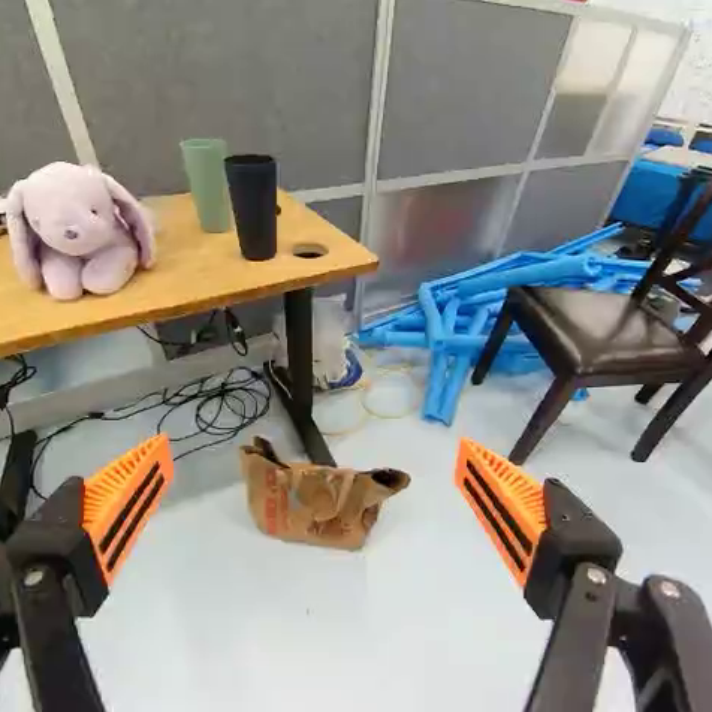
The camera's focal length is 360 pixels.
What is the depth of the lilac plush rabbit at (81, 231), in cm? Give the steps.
True size ≈ 18.1 cm
Edges: (71, 163), (91, 291)
Size in pixels = √((91 − 71)² + (291 − 163)²) = 130 px
Distance = focal length × true size ÷ size in pixels = 360 × 18.1 ÷ 130 = 50.1 cm
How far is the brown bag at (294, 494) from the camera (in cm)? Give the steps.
True size ≈ 34.6 cm
Edges: (245, 482), (377, 514)
Size in pixels = √((377 − 245)² + (514 − 482)²) = 136 px
Distance = focal length × true size ÷ size in pixels = 360 × 34.6 ÷ 136 = 91.6 cm
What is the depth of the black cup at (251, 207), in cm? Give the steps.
True size ≈ 7.4 cm
Edges: (232, 207), (275, 207)
Size in pixels = 275 − 232 = 43 px
Distance = focal length × true size ÷ size in pixels = 360 × 7.4 ÷ 43 = 62.0 cm
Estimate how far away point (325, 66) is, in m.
1.033
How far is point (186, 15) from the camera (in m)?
0.832
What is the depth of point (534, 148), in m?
1.565
